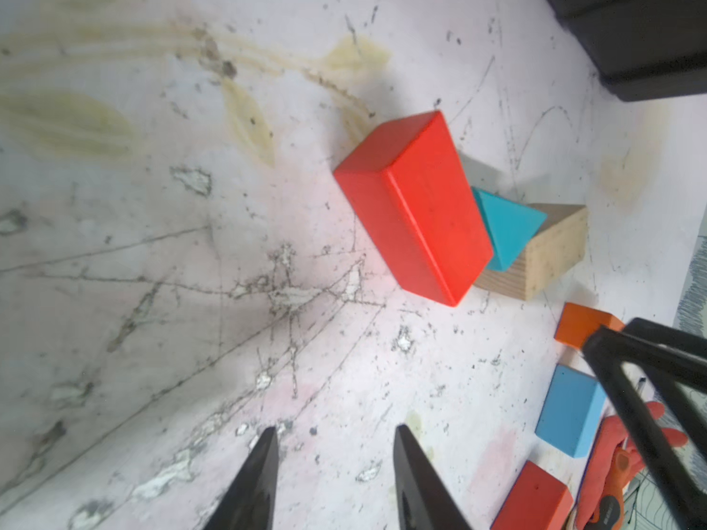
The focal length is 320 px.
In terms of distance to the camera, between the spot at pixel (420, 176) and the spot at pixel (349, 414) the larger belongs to the spot at pixel (349, 414).
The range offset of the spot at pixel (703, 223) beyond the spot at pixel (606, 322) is 11.5 inches.
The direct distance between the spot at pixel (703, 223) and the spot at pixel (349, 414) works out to 26.7 inches.
